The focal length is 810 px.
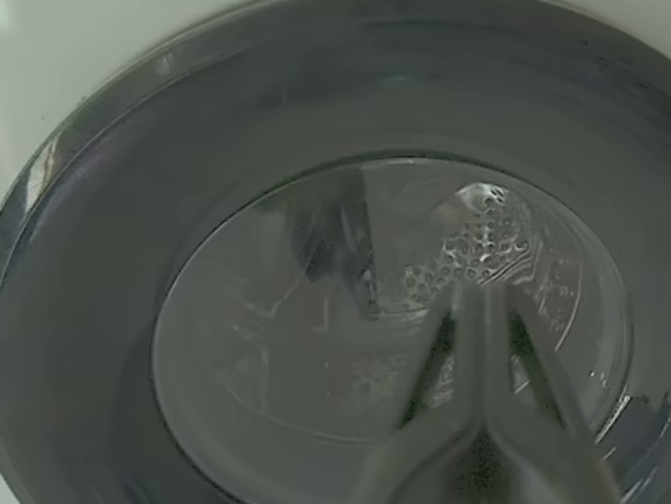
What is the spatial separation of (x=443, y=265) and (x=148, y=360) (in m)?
0.17

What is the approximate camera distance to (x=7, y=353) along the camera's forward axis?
1.356ft

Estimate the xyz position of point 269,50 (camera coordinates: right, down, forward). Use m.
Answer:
(-0.028, -0.087, 0.351)

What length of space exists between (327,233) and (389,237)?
35mm

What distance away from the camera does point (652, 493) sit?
1.624 feet

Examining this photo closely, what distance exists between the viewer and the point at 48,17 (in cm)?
37.3

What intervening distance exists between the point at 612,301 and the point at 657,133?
13.1 cm

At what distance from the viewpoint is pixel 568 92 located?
367 millimetres

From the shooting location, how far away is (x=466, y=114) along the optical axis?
15.04 inches

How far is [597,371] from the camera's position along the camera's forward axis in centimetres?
50.4

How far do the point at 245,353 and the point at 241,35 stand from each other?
20.0cm

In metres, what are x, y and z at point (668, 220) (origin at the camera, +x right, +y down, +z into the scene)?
(0.176, -0.017, 0.413)

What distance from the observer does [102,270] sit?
0.41 metres

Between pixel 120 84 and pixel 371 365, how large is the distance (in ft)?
0.74

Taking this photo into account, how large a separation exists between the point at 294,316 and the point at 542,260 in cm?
14.7

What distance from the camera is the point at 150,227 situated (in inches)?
15.93

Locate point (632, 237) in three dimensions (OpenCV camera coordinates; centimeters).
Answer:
(16.4, -0.9, 43.3)

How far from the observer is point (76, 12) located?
1.220 ft
